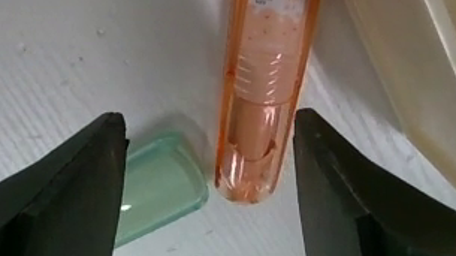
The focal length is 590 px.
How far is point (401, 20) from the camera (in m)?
0.138
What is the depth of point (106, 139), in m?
0.125
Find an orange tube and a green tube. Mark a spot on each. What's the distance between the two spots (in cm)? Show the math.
Orange tube: pixel (265, 75), depth ≈ 18.3 cm
Green tube: pixel (157, 177), depth ≈ 18.4 cm
Offset across the image ≈ 4.6 cm
Depth offset = 18.4 - 18.3 = 0.1 cm
Distance = sqrt(offset across the image^2 + depth offset^2) = sqrt(4.6^2 + 0.1^2) = 4.6 cm
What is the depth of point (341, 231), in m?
0.085
